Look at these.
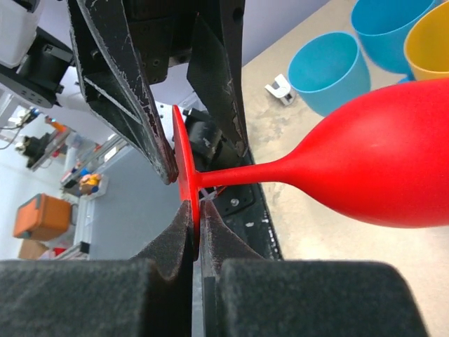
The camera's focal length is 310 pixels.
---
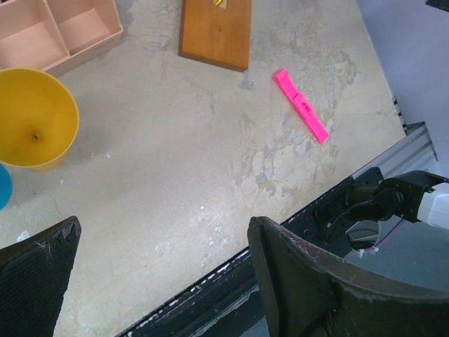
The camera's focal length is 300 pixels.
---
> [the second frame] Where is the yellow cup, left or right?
left
